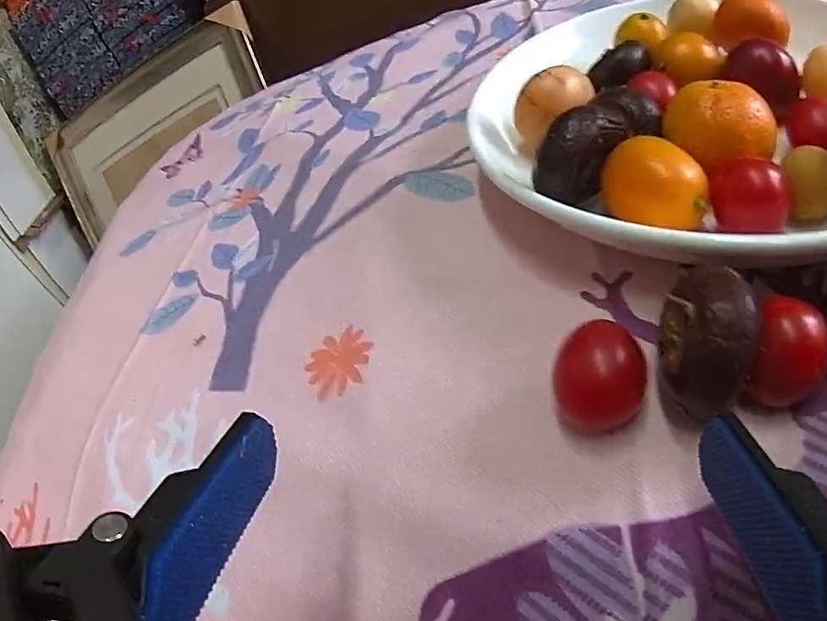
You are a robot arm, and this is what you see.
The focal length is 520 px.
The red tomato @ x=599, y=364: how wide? 0.027 meters
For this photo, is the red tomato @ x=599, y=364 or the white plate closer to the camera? the red tomato
